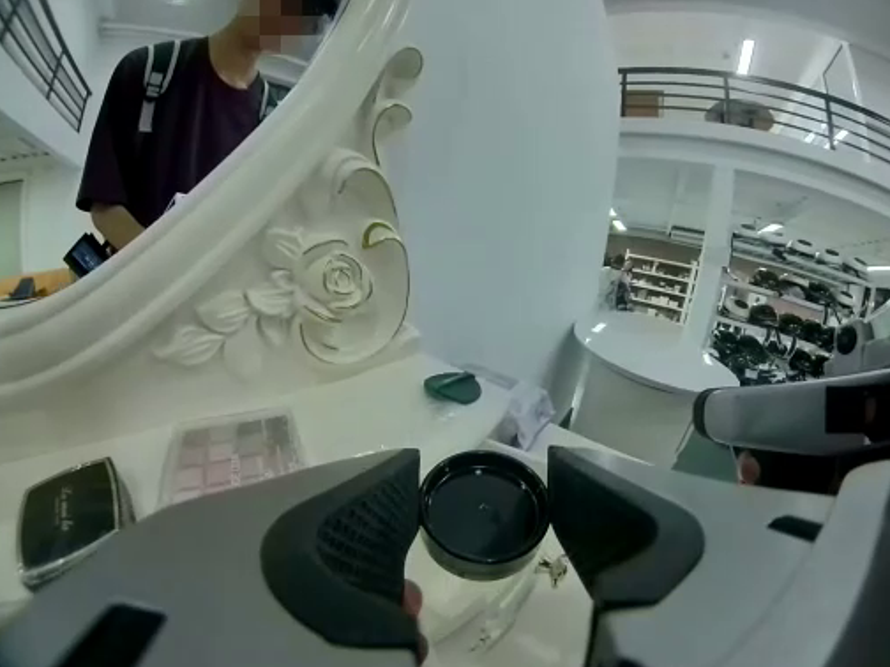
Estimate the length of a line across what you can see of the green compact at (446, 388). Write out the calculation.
Real size ≈ 5.5 cm
Edges: (424, 388), (481, 388)
Size in the image = 481 - 424 = 57 px
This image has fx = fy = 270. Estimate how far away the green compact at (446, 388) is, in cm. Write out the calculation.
Depth = focal length * real size / size in the image = 270 * 5.5 / 57 = 26.1 cm
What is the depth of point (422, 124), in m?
0.26
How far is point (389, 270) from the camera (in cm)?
25.1
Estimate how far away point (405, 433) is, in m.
0.18
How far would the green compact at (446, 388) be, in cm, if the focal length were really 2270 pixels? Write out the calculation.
Depth = focal length * real size / size in the image = 2270 * 5.5 / 57 = 219.0 cm
